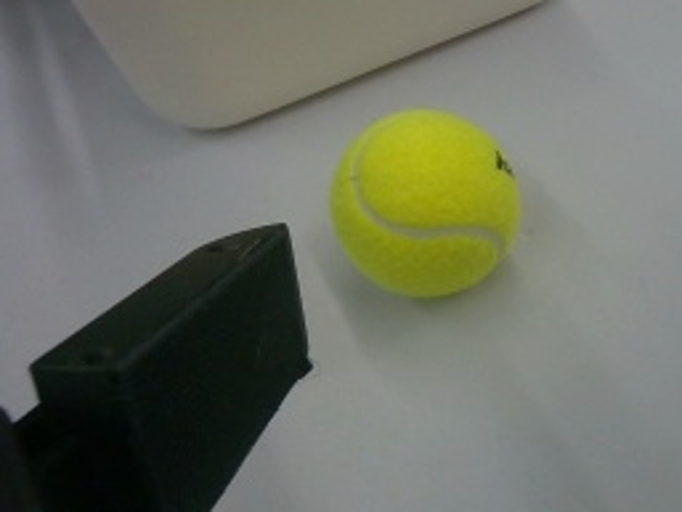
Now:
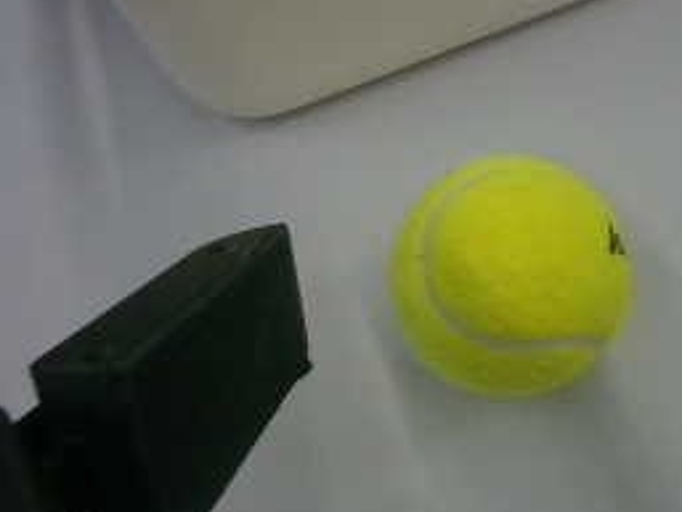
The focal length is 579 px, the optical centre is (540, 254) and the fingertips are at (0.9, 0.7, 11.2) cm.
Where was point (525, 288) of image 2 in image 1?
[432, 186]
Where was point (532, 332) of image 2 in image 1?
[440, 221]
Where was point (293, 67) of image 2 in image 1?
[244, 81]
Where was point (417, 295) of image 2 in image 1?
[353, 206]
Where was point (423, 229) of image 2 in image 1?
[355, 158]
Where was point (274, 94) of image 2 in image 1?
[231, 104]
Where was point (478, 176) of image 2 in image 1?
[394, 120]
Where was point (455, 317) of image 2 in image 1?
[381, 215]
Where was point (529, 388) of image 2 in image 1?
[450, 284]
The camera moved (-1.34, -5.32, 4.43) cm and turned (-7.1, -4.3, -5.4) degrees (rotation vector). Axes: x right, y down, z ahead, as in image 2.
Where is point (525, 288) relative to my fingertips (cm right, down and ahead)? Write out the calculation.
In image 1: (432, 186)
Lens distortion: small
Without the rotation = (432, 186) rotated by (7.1, 4.3, 5.4) degrees = (485, 105)
Shift in y = 105 - 288 = -183 px
Pixels from centre = 105 - 254 = -149 px
Depth = (focal length * move down - pixels from centre * move ahead) / shift = (579 * (-5.32) - (-149) * 4.43) / (-183) = (-3080.28 - (-660.07)) / (-183) = -2420.21 / (-183) = 13.2 cm
Right of the camera = (x - centre x) * depth / focal length = (525 - 540) * 13.2 / 579 = -0.3 cm
Down from the camera = (y - centre y) * depth / focal length = (288 - 254) * 13.2 / 579 = 0.8 cm
Offset = (right, down, depth) - fingertips = (-0.3, 0.8, 13.2) - (0.9, 0.7, 11.2) = (-1.2, 0.1, 2.0) cm
Would closing now pinch that exact spot? no
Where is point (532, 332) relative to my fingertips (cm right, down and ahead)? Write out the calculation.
In image 1: (440, 221)
Lens distortion: small
Without the rotation = (440, 221) rotated by (7.1, 4.3, 5.4) degrees = (490, 142)
Shift in y = 142 - 332 = -190 px
Pixels from centre = 142 - 254 = -112 px
Depth = (focal length * move down - pixels from centre * move ahead) / shift = (579 * (-5.32) - (-112) * 4.43) / (-190) = (-3080.28 - (-496.16)) / (-190) = -2584.12 / (-190) = 13.6 cm
Right of the camera = (x - centre x) * depth / focal length = (532 - 540) * 13.6 / 579 = -0.2 cm
Down from the camera = (y - centre y) * depth / focal length = (332 - 254) * 13.6 / 579 = 1.8 cm
Offset = (right, down, depth) - fingertips = (-0.2, 1.8, 13.6) - (0.9, 0.7, 11.2) = (-1.1, 1.1, 2.4) cm
Would closing now pinch that exact spot? no
